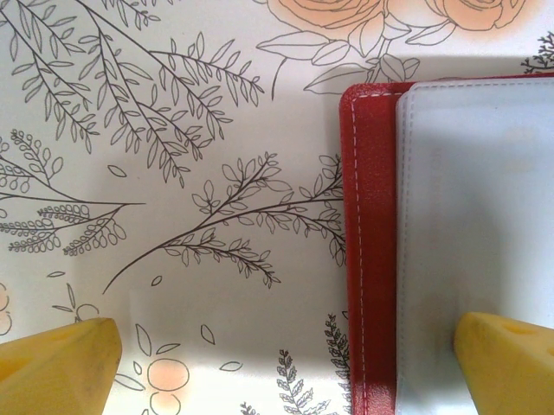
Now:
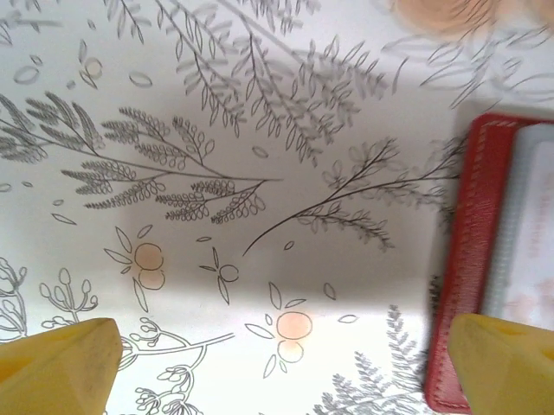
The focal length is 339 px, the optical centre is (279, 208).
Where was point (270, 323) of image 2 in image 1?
[139, 372]
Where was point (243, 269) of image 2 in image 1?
[105, 309]
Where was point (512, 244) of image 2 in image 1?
[411, 279]
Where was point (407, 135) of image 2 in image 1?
[290, 149]
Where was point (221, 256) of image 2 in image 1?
[77, 294]
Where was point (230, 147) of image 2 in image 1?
[82, 165]
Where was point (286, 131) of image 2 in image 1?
[146, 146]
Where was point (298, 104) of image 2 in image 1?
[159, 113]
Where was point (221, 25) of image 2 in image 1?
[63, 18]
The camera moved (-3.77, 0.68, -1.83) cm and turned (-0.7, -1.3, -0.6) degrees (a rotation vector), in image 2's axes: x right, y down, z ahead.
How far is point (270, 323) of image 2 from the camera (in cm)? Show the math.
Match in image 1: (139, 372)
Lens distortion: small
Corrected for the turn = (139, 372) rotated by (0.7, 1.3, 0.6) degrees = (147, 364)
Shift in x = 147 - 270 = -123 px
Pixels from centre = 147 - 279 = -132 px
Depth = (focal length · move right - pixels from centre · move ahead) / shift = (339 · (-3.77) - (-132) · (-1.83)) / (-123) = (-1278.03 - 241.56) / (-123) = -1519.59 / (-123) = 12.4 cm
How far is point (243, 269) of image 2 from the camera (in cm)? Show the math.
Match in image 1: (105, 309)
Lens distortion: small
Corrected for the turn = (105, 309) rotated by (0.7, 1.3, 0.6) degrees = (114, 302)
Shift in x = 114 - 243 = -129 px
Pixels from centre = 114 - 279 = -165 px
Depth = (focal length · move right - pixels from centre · move ahead) / shift = (339 · (-3.77) - (-165) · (-1.83)) / (-129) = (-1278.03 - 301.95) / (-129) = -1579.98 / (-129) = 12.2 cm
